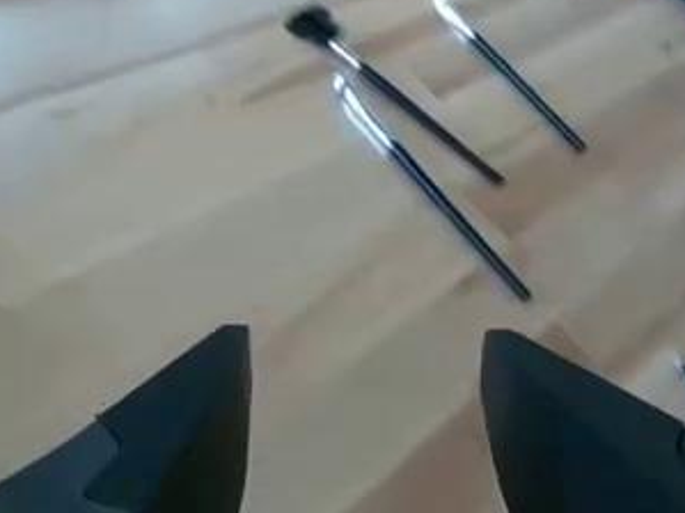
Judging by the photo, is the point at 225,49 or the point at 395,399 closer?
the point at 395,399

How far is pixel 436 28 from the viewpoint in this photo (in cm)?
47.9

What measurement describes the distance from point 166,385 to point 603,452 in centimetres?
4.6

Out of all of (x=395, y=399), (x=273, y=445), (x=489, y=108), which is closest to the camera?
(x=273, y=445)

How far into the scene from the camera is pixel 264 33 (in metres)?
0.414

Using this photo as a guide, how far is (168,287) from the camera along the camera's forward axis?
0.301 metres

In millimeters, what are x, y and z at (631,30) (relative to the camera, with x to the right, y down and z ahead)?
(220, -172, 570)

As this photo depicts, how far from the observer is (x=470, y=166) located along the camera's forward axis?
1.351ft

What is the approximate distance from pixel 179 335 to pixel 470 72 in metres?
0.268

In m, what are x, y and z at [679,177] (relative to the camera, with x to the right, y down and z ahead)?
(0.214, -0.051, 0.479)

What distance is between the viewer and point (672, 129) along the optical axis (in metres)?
0.508

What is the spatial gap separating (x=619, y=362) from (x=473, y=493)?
4.56 inches

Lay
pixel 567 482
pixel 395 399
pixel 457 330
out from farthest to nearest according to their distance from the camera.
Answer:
pixel 457 330 → pixel 395 399 → pixel 567 482

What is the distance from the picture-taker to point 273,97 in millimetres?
388

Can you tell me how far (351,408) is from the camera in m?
0.300

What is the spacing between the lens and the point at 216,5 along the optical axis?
0.413 meters

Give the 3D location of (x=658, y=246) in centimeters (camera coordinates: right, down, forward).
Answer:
(18.0, -0.6, 43.1)

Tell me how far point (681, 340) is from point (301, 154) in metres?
0.219

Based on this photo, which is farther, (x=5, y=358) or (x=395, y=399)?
(x=395, y=399)

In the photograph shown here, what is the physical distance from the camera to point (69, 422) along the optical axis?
25.6cm

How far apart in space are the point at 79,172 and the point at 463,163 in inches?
8.05

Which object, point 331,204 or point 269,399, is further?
point 331,204

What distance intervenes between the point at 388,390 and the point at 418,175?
127 millimetres
